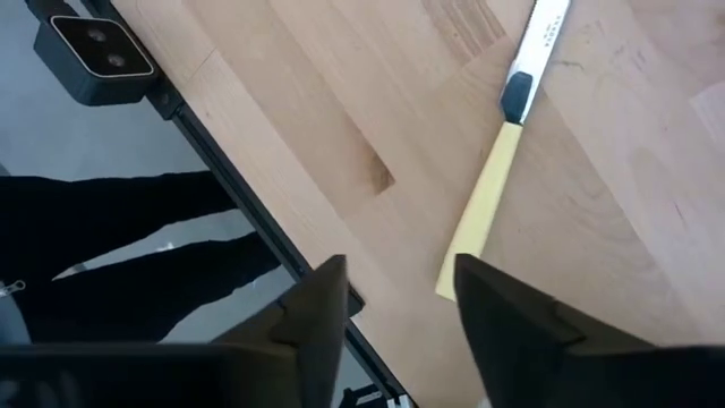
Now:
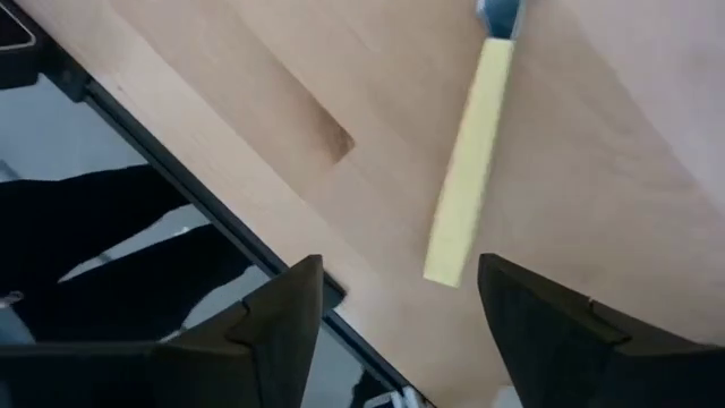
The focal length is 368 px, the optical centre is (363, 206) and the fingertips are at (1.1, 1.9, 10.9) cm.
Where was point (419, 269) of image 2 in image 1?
[432, 285]
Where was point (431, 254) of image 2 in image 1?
[443, 272]
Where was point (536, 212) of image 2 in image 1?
[527, 249]
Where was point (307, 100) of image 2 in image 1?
[364, 146]
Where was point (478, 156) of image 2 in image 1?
[489, 200]
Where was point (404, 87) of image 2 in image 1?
[440, 147]
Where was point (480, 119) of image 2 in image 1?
[494, 175]
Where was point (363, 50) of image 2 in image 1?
[414, 117]
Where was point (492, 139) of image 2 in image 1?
[501, 190]
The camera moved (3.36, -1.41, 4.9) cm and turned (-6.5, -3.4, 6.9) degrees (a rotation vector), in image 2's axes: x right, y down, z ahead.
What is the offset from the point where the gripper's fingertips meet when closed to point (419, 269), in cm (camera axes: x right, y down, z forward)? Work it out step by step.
Match in image 1: (432, 285)
Lens distortion: small
With the camera's turn undone = (432, 285) rotated by (6.5, 3.4, -6.9) degrees = (460, 233)
Parallax in x = 460 − 419 = 41 px
Pixels from centre = 460 − 363 = 97 px
Depth = (focal length × move right − pixels from centre × move ahead) ÷ parallax = (368 × 3.36 − 97 × 4.9) ÷ 41 = (1236.48 − 475.3) ÷ 41 = 761.18 ÷ 41 = 18.6 cm
Right of the camera = (x − centre x) × depth ÷ focal length = (419 − 363) × 18.6 ÷ 368 = 2.8 cm
Down from the camera = (y − centre y) × depth ÷ focal length = (269 − 206) × 18.6 ÷ 368 = 3.2 cm
From the fingertips = (right, down, depth) − fingertips = (2.8, 3.2, 18.6) − (1.1, 1.9, 10.9) = (1.7, 1.3, 7.7) cm
Between the fingers? no
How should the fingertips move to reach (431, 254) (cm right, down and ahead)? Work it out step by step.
Match in image 1: (443, 272)
Lens distortion: small
With the camera's turn undone = (443, 272) rotated by (6.5, 3.4, -6.9) degrees = (470, 219)
Parallax in x = 470 − 431 = 39 px
Pixels from centre = 470 − 363 = 107 px
Depth = (focal length × move right − pixels from centre × move ahead) ÷ parallax = (368 × 3.36 − 107 × 4.9) ÷ 39 = (1236.48 − 524.3) ÷ 39 = 712.18 ÷ 39 = 18.3 cm
Right of the camera = (x − centre x) × depth ÷ focal length = (431 − 363) × 18.3 ÷ 368 = 3.4 cm
Down from the camera = (y − centre y) × depth ÷ focal length = (254 − 206) × 18.3 ÷ 368 = 2.4 cm
From the fingertips = (right, down, depth) − fingertips = (3.4, 2.4, 18.3) − (1.1, 1.9, 10.9) = (2.3, 0.5, 7.4) cm
Between the fingers? no
